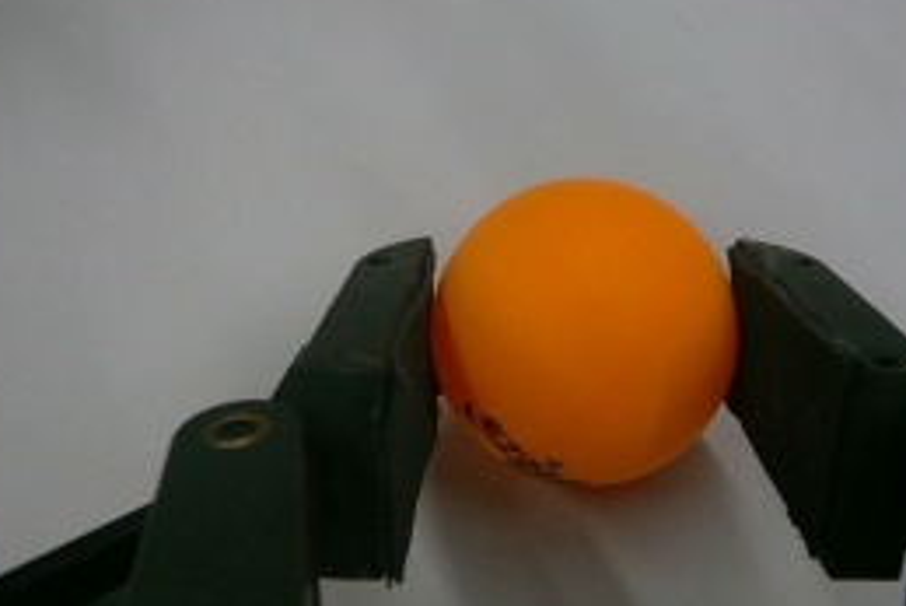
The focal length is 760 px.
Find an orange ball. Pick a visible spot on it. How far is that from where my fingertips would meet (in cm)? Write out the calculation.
Where the fingertips would meet: at (580, 299), depth ≈ 11.2 cm
Orange ball: at (585, 317), depth ≈ 7.2 cm
Ahead = object depth - fingertip depth = 7.2 - 11.2 = -4.0 cm
Right of the fingertips ≈ -0.3 cm
Down from the fingertips ≈ -0.1 cm
Distance = √(ahead² + right² + down²) = √((-4.0)² + (-0.3)² + (-0.1)²) = 4.0 cm
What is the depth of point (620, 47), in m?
0.154
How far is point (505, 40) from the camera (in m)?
0.153
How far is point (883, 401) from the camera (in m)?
0.067
